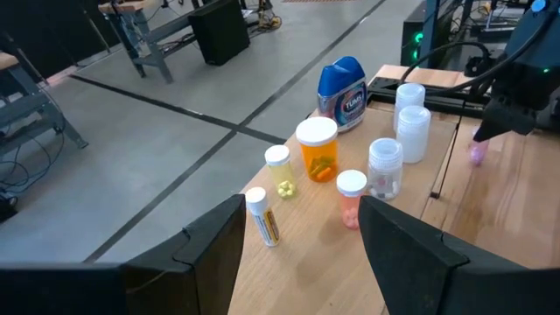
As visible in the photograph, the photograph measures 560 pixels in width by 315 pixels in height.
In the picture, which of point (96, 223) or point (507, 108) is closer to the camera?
point (507, 108)

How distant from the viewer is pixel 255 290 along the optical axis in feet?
0.857

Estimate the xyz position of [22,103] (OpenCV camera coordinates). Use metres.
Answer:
(-2.022, -0.437, 2.184)

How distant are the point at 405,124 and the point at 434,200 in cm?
22.0

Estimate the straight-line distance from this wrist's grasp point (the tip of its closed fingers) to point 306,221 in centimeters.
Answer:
20.1

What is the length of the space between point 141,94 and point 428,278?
3474 millimetres

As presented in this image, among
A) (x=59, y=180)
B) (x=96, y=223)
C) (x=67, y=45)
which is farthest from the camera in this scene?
(x=67, y=45)

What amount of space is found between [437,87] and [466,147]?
19.7cm

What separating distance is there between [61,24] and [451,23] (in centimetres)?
452.0

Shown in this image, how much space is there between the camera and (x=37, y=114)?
8.438ft

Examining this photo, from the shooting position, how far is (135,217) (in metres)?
1.747

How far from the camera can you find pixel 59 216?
190.9 centimetres

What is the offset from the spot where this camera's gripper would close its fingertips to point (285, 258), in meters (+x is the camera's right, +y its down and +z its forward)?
(-0.006, 0.078, 0.168)

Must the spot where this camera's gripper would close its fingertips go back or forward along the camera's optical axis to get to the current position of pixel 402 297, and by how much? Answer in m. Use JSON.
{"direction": "back", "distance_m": 0.032}

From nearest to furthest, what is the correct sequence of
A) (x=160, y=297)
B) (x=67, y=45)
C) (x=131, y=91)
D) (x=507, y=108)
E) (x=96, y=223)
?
(x=160, y=297) < (x=507, y=108) < (x=96, y=223) < (x=131, y=91) < (x=67, y=45)

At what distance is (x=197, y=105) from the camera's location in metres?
2.640

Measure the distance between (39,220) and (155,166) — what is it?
0.828 metres

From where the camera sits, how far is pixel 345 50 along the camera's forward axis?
2870mm

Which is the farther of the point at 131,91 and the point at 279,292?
the point at 131,91

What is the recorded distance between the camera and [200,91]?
2837 millimetres

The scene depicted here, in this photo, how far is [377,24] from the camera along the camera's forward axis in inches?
126.96

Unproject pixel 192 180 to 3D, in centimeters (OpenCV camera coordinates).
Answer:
(-59.1, 13.9, 188.6)

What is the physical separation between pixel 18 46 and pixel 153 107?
2242 mm

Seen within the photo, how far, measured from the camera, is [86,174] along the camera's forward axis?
2.197 meters

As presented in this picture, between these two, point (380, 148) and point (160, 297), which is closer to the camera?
point (160, 297)

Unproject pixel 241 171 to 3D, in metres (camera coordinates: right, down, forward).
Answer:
(-0.266, 0.074, 1.853)

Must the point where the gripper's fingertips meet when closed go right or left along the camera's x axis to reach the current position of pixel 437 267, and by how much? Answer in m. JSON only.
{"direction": "right", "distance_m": 0.025}
